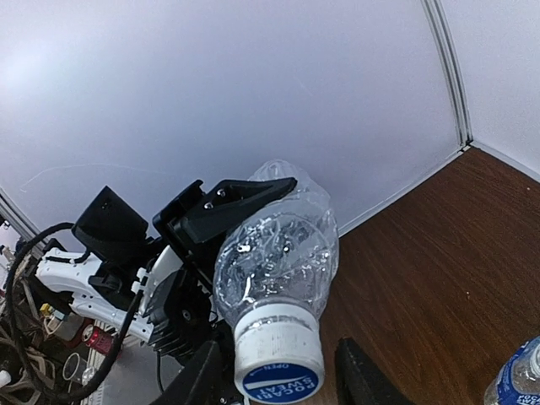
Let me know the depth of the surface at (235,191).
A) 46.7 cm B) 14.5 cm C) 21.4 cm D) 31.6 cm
C
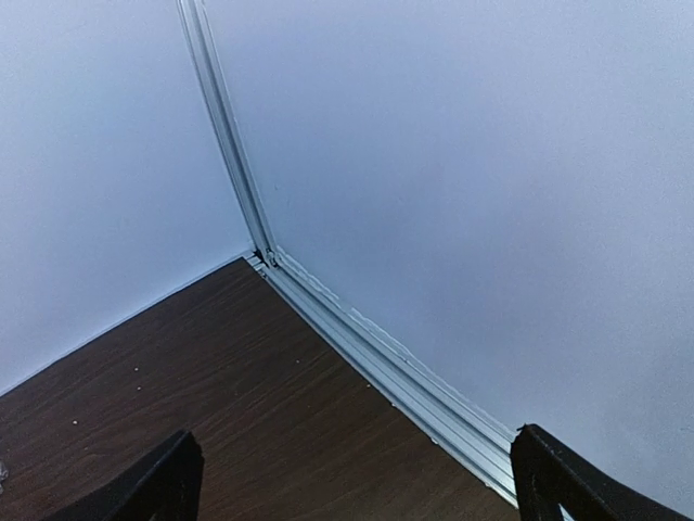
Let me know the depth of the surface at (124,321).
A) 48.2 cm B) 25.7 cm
A
